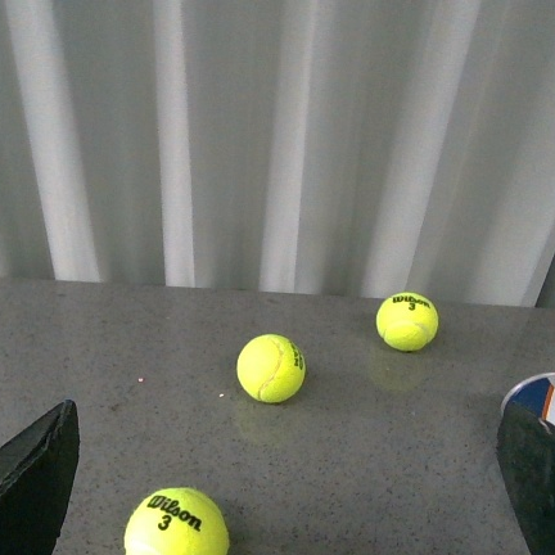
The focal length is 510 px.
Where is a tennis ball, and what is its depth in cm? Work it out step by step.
Position in the image: (176, 538)
Edges: (125, 543), (228, 543)
Size in pixels = 228 - 125 = 103 px
Physical size ≈ 6.6 cm
Distance = focal length * physical size / size in pixels = 510 * 6.6 / 103 = 32.7 cm
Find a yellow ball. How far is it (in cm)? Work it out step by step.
Position in the image: (407, 315)
Edges: (377, 321), (437, 321)
Size in pixels = 437 - 377 = 60 px
Physical size ≈ 6.7 cm
Distance = focal length * physical size / size in pixels = 510 * 6.7 / 60 = 57.0 cm
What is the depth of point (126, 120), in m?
0.620
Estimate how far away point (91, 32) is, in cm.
55.9
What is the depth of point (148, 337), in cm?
60.4
